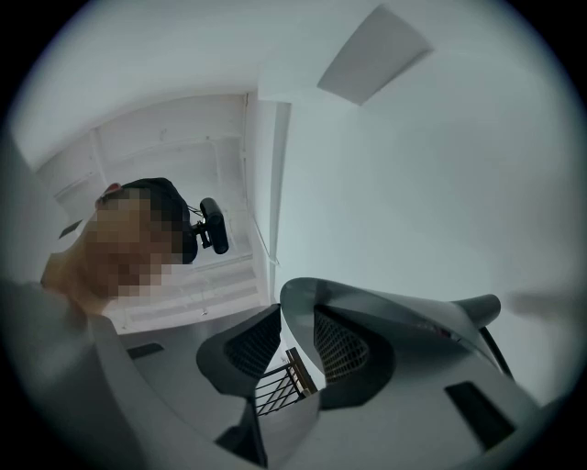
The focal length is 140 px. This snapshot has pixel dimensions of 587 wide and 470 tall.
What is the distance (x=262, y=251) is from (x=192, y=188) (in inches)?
45.20

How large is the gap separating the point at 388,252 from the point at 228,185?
5.924 ft

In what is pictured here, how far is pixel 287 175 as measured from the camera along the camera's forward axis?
2.347 feet

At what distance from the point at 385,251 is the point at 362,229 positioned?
3.39 inches

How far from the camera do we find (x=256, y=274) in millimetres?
3156

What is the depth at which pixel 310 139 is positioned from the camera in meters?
0.47

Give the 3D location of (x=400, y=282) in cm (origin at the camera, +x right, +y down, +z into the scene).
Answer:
(24.3, 10.9, 28.1)

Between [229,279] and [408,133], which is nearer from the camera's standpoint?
[408,133]

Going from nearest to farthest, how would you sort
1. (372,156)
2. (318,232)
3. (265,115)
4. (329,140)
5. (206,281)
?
(372,156) < (329,140) < (318,232) < (265,115) < (206,281)

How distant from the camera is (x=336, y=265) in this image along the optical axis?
19.74 inches

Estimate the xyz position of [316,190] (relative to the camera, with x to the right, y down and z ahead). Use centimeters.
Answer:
(6.9, -17.9, 51.5)

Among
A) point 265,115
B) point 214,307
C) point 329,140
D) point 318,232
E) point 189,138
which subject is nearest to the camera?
point 329,140

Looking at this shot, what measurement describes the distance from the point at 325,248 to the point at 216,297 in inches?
170.14

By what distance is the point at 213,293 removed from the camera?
3.35 m

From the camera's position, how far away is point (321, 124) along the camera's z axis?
0.40 metres

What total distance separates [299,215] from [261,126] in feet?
2.19

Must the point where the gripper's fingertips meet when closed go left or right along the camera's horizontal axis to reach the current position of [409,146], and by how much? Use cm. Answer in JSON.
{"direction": "right", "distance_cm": 22.4}

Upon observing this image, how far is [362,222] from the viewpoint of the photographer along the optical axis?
0.36m

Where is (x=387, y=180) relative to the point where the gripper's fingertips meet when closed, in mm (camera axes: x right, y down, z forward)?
(204, -179, 159)

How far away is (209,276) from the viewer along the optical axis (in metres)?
2.83

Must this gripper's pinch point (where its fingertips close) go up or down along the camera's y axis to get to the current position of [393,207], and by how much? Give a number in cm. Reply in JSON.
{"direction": "up", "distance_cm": 11.9}

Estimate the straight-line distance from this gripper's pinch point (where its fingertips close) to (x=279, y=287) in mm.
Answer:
1469

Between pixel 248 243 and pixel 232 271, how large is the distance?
1.06 meters

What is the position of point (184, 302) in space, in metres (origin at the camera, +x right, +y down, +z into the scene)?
(-3.137, 1.804, 2.969)

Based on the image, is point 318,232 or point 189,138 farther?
point 189,138

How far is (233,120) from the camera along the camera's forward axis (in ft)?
3.50
